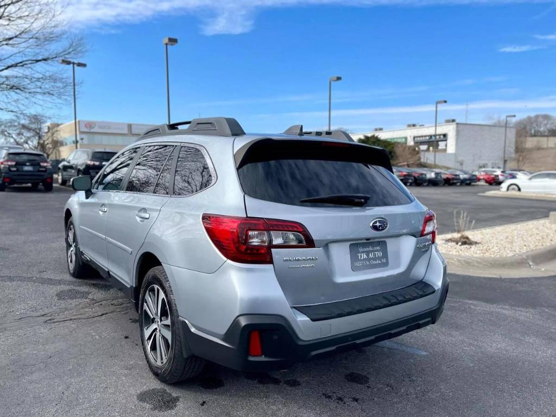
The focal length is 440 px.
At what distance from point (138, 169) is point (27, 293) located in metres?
2.27

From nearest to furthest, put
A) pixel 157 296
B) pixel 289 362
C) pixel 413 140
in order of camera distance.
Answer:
1. pixel 289 362
2. pixel 157 296
3. pixel 413 140

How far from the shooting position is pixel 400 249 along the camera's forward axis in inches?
121

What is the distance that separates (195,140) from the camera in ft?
10.8

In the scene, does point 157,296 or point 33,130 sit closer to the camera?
point 157,296

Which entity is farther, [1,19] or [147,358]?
[1,19]

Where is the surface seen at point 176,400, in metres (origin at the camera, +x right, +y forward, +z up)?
(-0.66, 2.90, -1.26)

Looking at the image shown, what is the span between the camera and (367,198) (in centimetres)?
301

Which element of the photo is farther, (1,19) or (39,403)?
(1,19)

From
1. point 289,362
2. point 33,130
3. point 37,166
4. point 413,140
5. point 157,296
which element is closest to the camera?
point 289,362

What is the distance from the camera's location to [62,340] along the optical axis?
3.81m

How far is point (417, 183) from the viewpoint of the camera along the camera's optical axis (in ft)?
115

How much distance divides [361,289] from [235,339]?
867 millimetres

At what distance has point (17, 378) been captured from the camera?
314 centimetres

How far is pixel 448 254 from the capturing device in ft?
24.0

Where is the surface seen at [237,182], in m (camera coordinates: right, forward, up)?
(-0.25, 2.71, 0.16)

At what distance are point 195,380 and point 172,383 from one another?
0.19 metres

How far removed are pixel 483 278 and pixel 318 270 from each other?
4636 mm

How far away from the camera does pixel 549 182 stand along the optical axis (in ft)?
82.7

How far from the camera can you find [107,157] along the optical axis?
19062 mm

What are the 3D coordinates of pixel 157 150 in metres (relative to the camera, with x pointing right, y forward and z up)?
(-1.03, 3.79, 0.50)

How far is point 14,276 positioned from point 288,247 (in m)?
4.62

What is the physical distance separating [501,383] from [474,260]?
407 centimetres
